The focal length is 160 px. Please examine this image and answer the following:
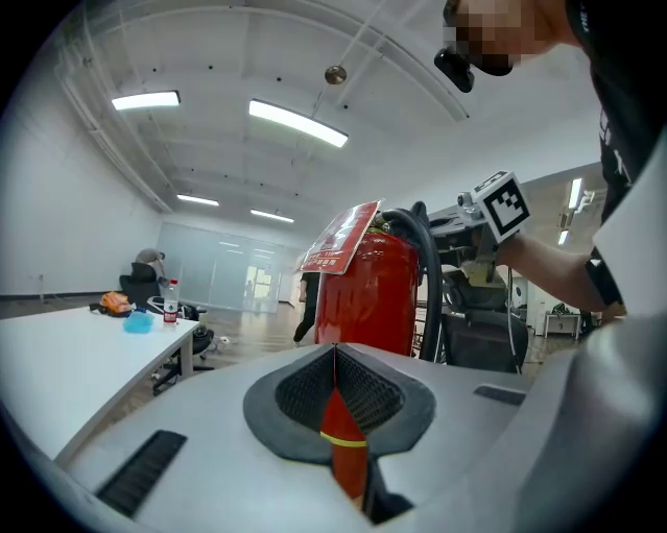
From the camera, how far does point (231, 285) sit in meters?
4.436

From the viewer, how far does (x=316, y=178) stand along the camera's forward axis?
12.268 ft

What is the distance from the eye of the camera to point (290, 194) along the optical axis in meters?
4.454

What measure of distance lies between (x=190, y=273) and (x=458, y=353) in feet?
19.198

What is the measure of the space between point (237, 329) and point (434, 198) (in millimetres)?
4094

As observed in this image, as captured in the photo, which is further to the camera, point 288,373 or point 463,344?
point 463,344

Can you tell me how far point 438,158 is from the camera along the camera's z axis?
1729 mm

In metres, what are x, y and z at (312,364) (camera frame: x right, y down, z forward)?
(-0.012, 0.057, 0.082)

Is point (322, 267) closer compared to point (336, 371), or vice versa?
point (336, 371)

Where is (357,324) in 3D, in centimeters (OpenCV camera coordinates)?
(2.4, 5.9, 15.2)

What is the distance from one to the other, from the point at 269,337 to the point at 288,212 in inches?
162.35

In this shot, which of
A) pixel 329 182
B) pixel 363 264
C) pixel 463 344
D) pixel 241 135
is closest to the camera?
pixel 363 264

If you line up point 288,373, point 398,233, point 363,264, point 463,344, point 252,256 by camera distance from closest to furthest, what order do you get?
point 288,373, point 363,264, point 398,233, point 463,344, point 252,256

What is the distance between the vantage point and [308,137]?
249.7 cm

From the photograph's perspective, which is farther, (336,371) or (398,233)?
(398,233)

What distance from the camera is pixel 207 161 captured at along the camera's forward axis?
2893 millimetres

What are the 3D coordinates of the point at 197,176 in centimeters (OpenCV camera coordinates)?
(-390.6, -259.2, 333.9)

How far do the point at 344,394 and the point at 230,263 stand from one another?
548.6 cm

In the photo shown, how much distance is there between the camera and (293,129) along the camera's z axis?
2.330 m

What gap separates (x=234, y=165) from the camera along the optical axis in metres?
3.201

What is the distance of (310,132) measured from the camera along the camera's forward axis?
1.553m

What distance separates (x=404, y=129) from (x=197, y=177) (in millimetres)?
5301

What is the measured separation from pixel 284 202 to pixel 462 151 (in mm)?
4704
